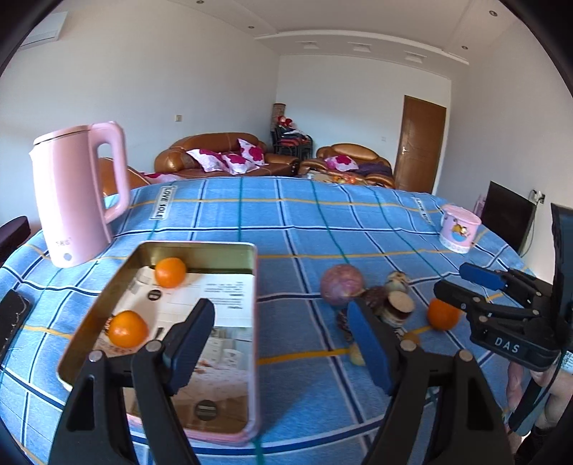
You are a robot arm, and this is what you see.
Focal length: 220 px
Find the distance between the surface at (305,121) and the camera. (Unit: m) Number only.
3.9

Need depth of the surface at (232,240) from the camera. (Unit: m) Number only.
0.3

How far back from the lens is the surface at (347,149), in m? Number only.
3.5

How far is the surface at (240,152) beyond the surface at (214,263) as seen from the camera, in m? Number only.
2.6

Identify whichever of the surface at (201,73) and the surface at (265,313) lies farther from the camera.
surface at (201,73)

Please give distance of the surface at (214,263) from the surface at (347,149). (Unit: m) Number only.
3.8

